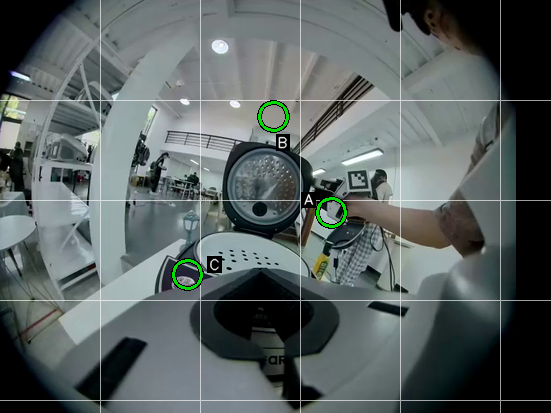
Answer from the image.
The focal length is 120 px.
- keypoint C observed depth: 0.12 m
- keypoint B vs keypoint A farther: keypoint B
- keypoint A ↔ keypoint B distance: 7.66 m
